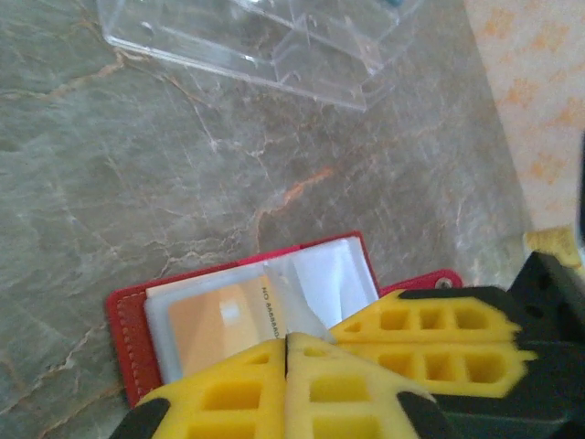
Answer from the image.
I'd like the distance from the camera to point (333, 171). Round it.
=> about 9 in
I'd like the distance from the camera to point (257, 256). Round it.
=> about 7 in
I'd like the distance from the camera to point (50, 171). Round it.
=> about 5 in
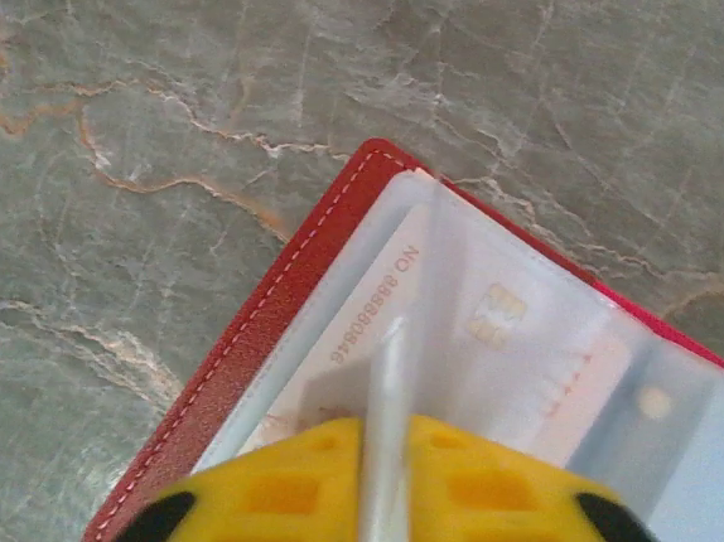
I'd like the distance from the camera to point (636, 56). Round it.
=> about 4 in
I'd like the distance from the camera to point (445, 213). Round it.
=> about 4 in
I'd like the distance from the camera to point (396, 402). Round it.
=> about 4 in
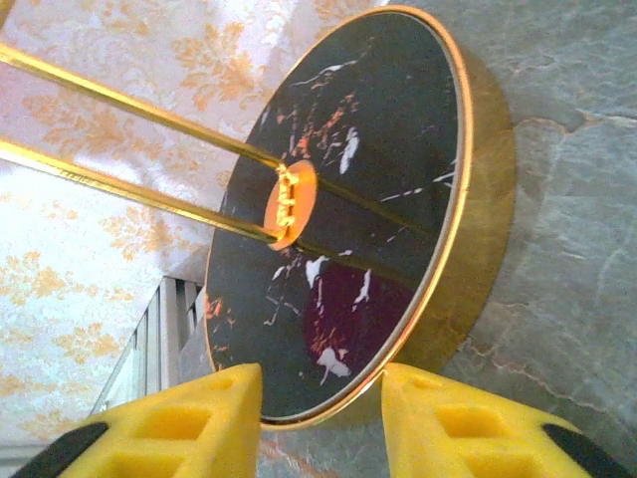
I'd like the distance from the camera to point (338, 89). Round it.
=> about 6 in
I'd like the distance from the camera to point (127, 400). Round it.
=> about 13 in
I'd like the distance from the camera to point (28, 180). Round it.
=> about 10 in
